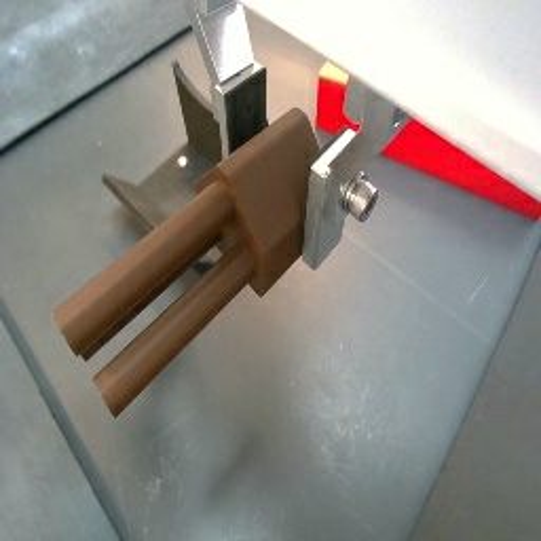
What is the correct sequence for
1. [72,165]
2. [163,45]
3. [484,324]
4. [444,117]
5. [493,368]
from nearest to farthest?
[444,117]
[493,368]
[484,324]
[72,165]
[163,45]

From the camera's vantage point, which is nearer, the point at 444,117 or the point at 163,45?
the point at 444,117

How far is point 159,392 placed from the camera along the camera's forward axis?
249 mm

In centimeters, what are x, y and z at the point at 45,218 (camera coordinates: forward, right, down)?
(33.8, -22.6, -4.0)

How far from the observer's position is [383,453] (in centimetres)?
22.1

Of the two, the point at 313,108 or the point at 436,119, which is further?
the point at 313,108

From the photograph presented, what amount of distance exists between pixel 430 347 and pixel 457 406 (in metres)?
0.04

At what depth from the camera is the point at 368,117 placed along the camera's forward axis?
0.338ft

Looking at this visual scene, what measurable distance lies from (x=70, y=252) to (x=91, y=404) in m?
0.13

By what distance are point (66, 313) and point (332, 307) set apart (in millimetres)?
215

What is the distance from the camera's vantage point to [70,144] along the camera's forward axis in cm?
39.0

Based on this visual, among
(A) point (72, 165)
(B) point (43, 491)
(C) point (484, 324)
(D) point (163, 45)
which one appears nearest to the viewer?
(B) point (43, 491)

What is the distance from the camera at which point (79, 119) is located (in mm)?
414

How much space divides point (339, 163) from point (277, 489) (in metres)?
0.17

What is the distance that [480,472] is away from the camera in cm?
19.0

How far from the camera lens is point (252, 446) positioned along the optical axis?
0.23m

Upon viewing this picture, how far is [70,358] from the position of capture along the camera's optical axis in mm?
266

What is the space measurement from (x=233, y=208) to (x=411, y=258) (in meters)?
0.23

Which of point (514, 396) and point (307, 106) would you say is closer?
point (514, 396)

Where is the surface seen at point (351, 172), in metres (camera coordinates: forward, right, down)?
(0.108, 0.029, -0.024)

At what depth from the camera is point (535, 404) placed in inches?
7.72

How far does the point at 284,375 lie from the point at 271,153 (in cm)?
16.2

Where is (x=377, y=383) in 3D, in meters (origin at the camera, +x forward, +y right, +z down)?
(0.243, 0.083, 0.063)
